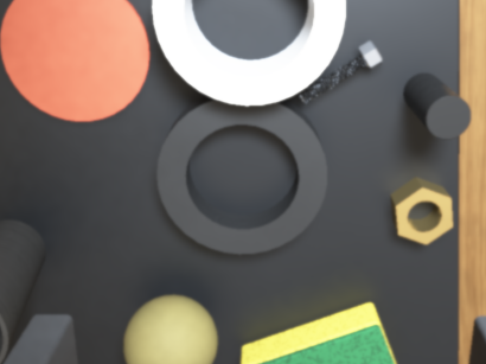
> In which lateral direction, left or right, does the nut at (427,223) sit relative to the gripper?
right
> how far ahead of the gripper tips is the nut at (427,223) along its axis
29.9 centimeters
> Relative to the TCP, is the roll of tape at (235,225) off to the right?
nope
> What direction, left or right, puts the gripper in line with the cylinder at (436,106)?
right
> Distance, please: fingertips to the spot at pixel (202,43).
28.7 centimeters
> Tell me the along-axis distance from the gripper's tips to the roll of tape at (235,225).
28.5 centimeters
